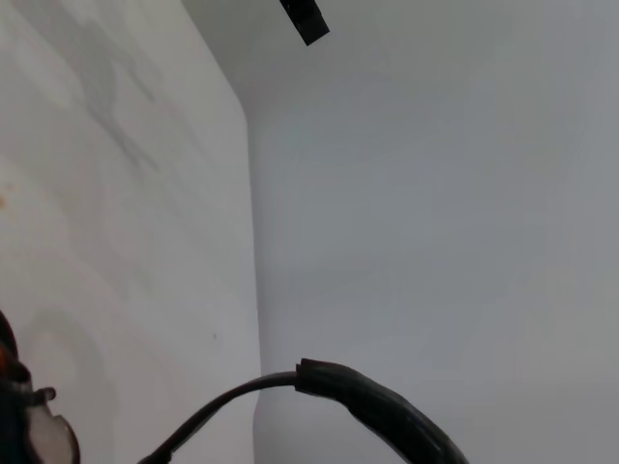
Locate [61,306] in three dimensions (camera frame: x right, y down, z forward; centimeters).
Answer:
(-13.1, 3.8, 30.5)

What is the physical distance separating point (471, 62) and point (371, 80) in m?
0.120

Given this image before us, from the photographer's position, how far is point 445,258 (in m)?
0.557

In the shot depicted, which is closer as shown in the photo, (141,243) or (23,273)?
(23,273)

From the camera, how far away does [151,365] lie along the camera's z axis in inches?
14.59

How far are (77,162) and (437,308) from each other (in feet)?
1.073

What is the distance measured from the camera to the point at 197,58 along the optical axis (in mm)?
664

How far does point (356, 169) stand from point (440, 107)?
11.9 cm

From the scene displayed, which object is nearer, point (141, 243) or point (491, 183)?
point (141, 243)

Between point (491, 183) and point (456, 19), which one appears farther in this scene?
point (456, 19)

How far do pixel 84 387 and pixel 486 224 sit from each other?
1.285 feet

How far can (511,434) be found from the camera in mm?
453

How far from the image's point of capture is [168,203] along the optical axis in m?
0.469

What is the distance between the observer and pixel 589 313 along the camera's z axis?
483 millimetres

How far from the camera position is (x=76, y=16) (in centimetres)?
41.8

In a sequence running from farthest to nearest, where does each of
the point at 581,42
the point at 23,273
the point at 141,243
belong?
the point at 581,42 → the point at 141,243 → the point at 23,273

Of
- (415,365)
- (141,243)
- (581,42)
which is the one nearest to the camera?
(141,243)

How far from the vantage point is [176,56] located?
595 mm

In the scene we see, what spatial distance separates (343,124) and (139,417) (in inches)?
18.03

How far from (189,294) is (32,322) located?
0.176 meters

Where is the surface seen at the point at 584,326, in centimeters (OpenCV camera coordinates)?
(21.7, 7.5, 47.8)

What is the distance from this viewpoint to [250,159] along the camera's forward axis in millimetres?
736

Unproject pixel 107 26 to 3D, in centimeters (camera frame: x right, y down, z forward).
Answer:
(-16.3, -16.2, 46.3)
